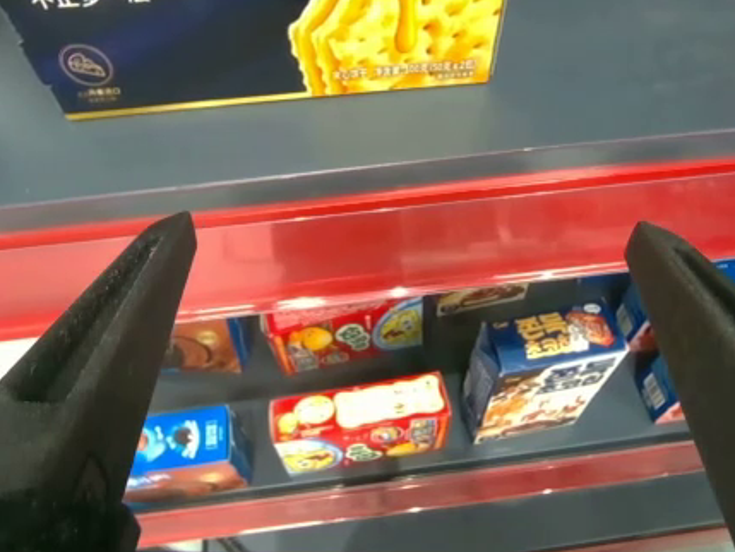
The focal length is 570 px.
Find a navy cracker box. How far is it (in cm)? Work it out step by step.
Location: (158, 31)
Endpoints: (21, 36), (495, 36)
Size in pixels = 495 - 21 = 474 px
True size ≈ 15.3 cm
Depth = focal length · true size / size in pixels = 570 · 15.3 / 474 = 18.4 cm
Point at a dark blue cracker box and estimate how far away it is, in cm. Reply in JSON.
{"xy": [547, 355], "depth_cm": 42.3}
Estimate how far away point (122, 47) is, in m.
0.181
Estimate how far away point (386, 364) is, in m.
0.555
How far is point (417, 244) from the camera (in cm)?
19.3
